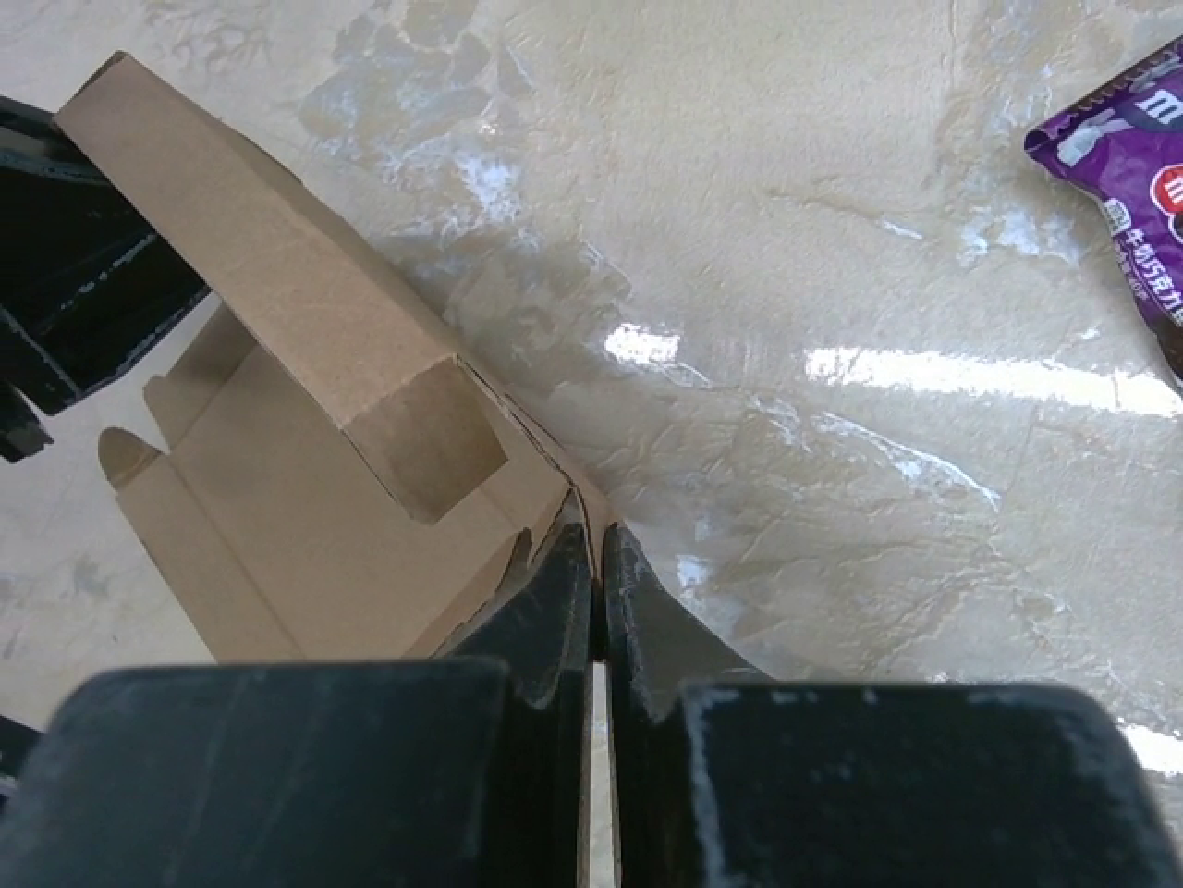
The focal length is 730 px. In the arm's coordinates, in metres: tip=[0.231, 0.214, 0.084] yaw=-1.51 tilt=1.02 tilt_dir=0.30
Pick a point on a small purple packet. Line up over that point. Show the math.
Small purple packet: at (1115, 143)
Spot straight below the gripper: (691, 538)
Offset right in the picture ≈ 0.108 m
Offset up in the picture ≈ 0.089 m
Picture right, in the arm's axes = (cos(yaw), sin(yaw)) = (cos(-1.51), sin(-1.51)) = (0.061, -0.998)
Picture up, in the arm's axes = (-sin(yaw), cos(yaw)) = (0.998, 0.061)
Move = offset right × picture right + offset up × picture up = 0.108 × (0.061, -0.998) + 0.089 × (0.998, 0.061) = (0.095, -0.102) m
Target = tip + move = (0.231, 0.214) + (0.095, -0.102) = (0.326, 0.112) m
Length of the move = √(0.095² + (-0.102)²) = 0.139 m
Already lined up (within 0.02 m)? 0.139 ≥ 0.02, so no
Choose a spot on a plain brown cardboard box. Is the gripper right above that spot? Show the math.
Plain brown cardboard box: at (346, 491)
Spot straight below the gripper: (691, 538)
Offset right in the picture ≈ -0.103 m
Offset up in the picture ≈ 0.015 m
Picture right, in the arm's axes = (cos(yaw), sin(yaw)) = (cos(-1.51), sin(-1.51)) = (0.061, -0.998)
Picture up, in the arm's axes = (-sin(yaw), cos(yaw)) = (0.998, 0.061)
Move = offset right × picture right + offset up × picture up = -0.103 × (0.061, -0.998) + 0.015 × (0.998, 0.061) = (0.009, 0.104) m
Target = tip + move = (0.231, 0.214) + (0.009, 0.104) = (0.240, 0.318) m
Length of the move = √(0.009² + 0.104²) = 0.104 m
Lined up (within 0.02 m)? 0.104 ≥ 0.02, so no
